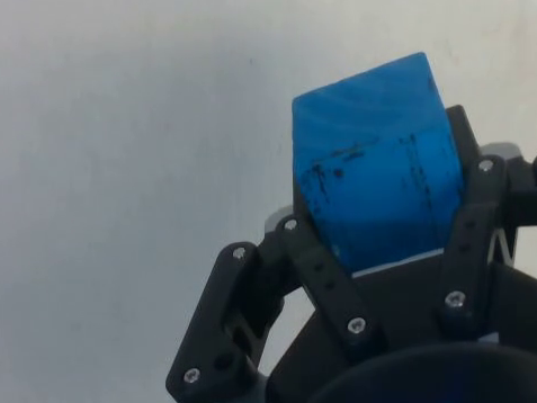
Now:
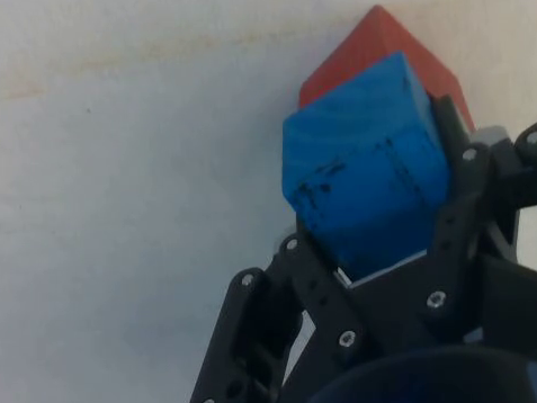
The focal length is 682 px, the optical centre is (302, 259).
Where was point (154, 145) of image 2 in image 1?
out of view
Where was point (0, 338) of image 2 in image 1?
[12, 68]
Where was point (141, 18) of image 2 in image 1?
out of view
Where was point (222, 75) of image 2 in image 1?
out of view
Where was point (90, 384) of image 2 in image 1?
[93, 154]
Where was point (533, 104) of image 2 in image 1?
out of view
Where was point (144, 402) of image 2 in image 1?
[145, 191]
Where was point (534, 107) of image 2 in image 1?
out of view
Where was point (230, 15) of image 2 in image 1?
out of view
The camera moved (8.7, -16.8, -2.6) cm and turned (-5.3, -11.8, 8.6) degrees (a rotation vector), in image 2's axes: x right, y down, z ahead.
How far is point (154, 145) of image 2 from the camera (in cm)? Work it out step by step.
Match in image 1: out of view, so can't triangulate
Estimated depth ≈ 32.3 cm
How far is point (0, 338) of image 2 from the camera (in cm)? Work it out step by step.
Match in image 1: (12, 68)
Lens distortion: small
Without the rotation = (12, 68) rotated by (5.3, 11.8, -8.6) degrees = (133, 47)
Shift in y = 47 - 338 = -291 px
Pixels from centre = 47 - 259 = -212 px
Depth = (focal length × move down - pixels from centre × move ahead) / shift = (682 × (-16.8) - (-212) × (-2.6)) / (-291) = (-11457.6 - 551.2) / (-291) = -12008.8 / (-291) = 41.3 cm
